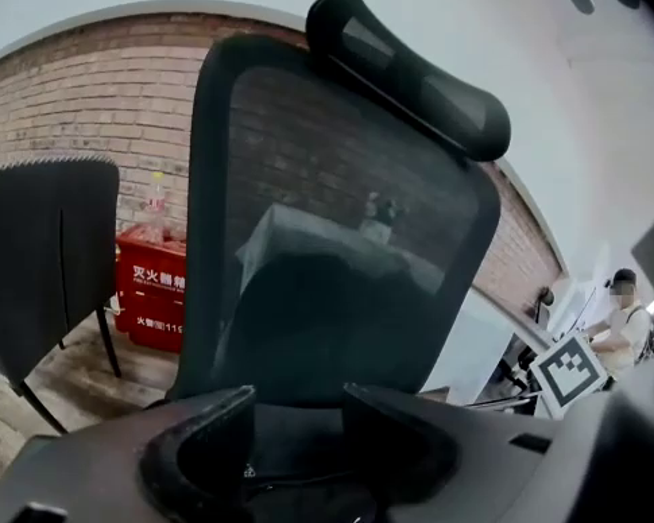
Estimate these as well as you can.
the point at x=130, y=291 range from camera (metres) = 0.599
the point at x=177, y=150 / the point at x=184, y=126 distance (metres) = 0.097
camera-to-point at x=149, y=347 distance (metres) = 0.707
